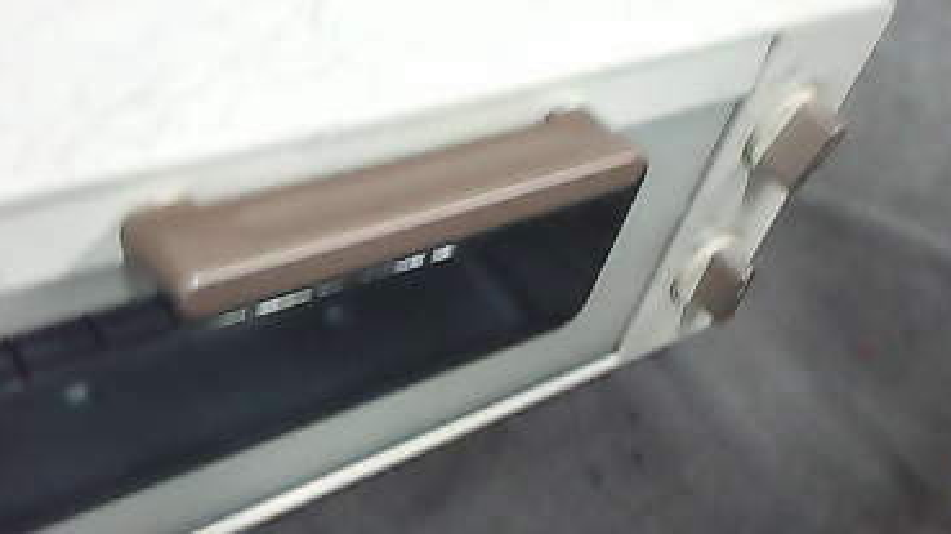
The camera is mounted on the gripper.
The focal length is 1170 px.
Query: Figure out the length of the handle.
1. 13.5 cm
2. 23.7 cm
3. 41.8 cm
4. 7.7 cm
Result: 1.
